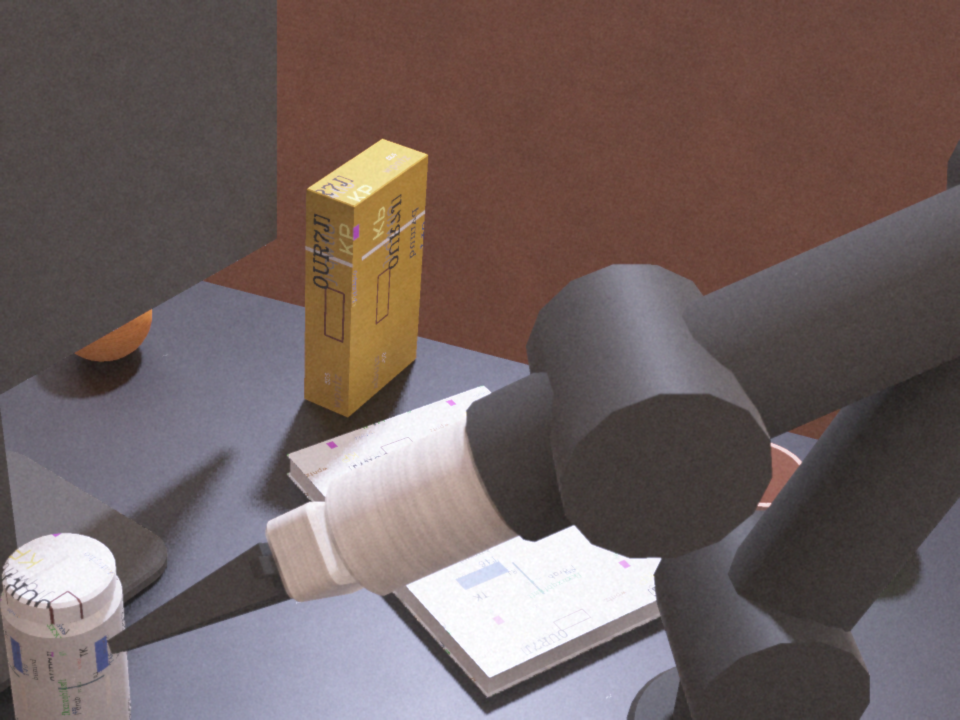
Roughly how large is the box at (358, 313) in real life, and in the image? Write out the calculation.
Real span: about 18.7 cm
Endpoints: (353, 412), (368, 148)
Span in the image = sqrt((368 - 353)^2 + (412 - 148)^2) = 264 px
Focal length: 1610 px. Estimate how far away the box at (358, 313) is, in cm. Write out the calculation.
Depth = focal length * real span / span in the image = 1610 * 18.7 / 264 = 114.0 cm
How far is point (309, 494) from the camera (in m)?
1.068
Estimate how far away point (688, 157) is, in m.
1.474
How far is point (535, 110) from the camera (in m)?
1.501
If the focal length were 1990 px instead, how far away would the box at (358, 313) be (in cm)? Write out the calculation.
Depth = focal length * real span / span in the image = 1990 * 18.7 / 264 = 141.0 cm
